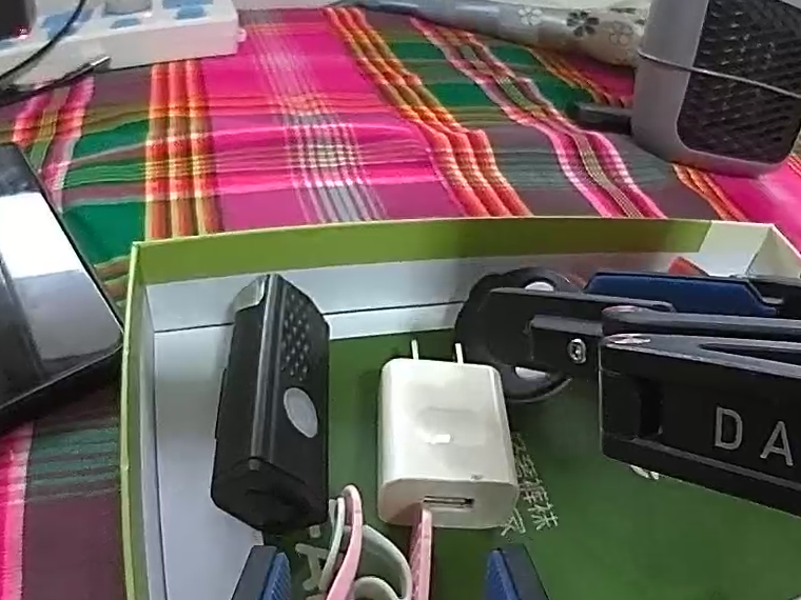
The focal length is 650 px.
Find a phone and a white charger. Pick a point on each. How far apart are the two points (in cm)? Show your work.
Phone: at (6, 328), depth ~ 17.5 cm
White charger: at (446, 442), depth ~ 15.1 cm
Difference in the image plane ~ 13.4 cm
Depth difference = 17.5 - 15.1 = 2.4 cm
Straight-line distance = sqrt(difference in the image plane**2 + depth difference**2) = sqrt(13.4**2 + 2.4**2) = 13.6 cm
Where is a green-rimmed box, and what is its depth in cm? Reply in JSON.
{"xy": [698, 584], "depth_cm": 15.4}
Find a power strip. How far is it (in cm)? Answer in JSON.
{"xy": [194, 24], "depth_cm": 33.0}
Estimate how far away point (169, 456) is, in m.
0.161
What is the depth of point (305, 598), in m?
0.142
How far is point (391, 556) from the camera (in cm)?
13.7
